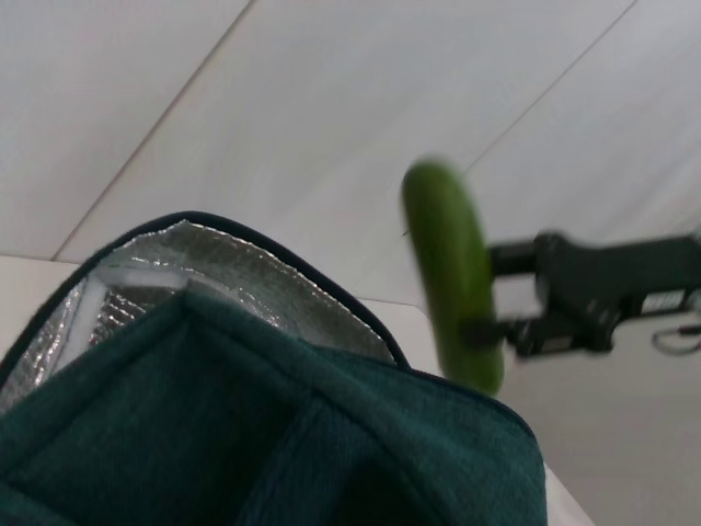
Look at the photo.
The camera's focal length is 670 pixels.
Query: Compute the depth of pixel column 338, row 224 in camera coordinates. Answer in feet. Number only.
Result: 2.1
Query: Tell me the distance from the camera to pixel column 77, row 221. Answer in feet. Number only.
Result: 1.5
Query: Pixel column 559, row 164 vs pixel column 616, row 454: is the first one nearer the camera? Answer yes or no.
Result: yes
Query: How far from the camera would you say pixel column 690, row 184 is? Answer in feet. Number only.
Result: 4.1
Query: Estimate depth: pixel column 556, row 402. Answer in feet. Number only.
Result: 5.3
Query: Roughly how far is pixel column 690, row 184 from pixel column 559, row 164 in the actual scene? Answer in feet. Number only.
Result: 1.9
